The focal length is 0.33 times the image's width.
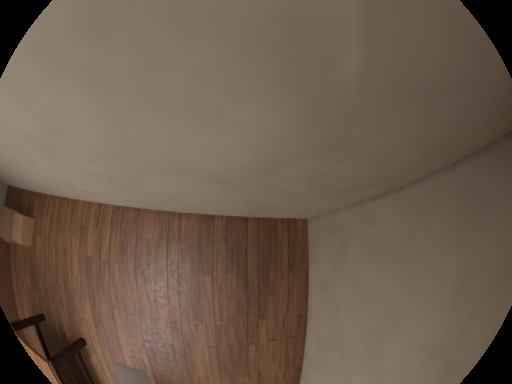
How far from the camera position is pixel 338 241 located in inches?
56.40

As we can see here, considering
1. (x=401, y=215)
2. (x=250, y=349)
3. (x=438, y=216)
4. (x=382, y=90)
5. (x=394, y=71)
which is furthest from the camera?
(x=250, y=349)

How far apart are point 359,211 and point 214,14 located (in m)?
1.492

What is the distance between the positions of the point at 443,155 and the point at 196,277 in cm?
210.0

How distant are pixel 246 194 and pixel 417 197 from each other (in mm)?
1118

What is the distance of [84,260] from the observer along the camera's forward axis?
1093 mm

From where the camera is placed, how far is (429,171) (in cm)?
59.9

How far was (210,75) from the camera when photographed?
0.856 feet

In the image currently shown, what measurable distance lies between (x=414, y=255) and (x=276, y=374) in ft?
7.210

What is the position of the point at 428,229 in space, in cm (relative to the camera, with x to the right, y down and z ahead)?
(103.4, 22.5, 61.1)

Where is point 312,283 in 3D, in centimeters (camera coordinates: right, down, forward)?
(66.3, 107.4, 170.4)

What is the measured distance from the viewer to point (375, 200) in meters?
1.073

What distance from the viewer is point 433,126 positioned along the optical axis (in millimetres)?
297

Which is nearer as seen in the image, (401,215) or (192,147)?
(192,147)

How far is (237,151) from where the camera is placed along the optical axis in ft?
1.782

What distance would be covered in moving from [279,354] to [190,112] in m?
2.474

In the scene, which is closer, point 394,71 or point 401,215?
point 394,71

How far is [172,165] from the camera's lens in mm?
623

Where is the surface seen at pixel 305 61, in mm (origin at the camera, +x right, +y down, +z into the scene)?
(88, -233, 229)

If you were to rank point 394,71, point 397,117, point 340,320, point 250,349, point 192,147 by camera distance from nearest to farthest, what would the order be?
point 394,71 < point 397,117 < point 192,147 < point 340,320 < point 250,349

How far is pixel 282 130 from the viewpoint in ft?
1.430

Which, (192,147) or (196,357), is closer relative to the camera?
(192,147)

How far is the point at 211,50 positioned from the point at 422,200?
1237 mm
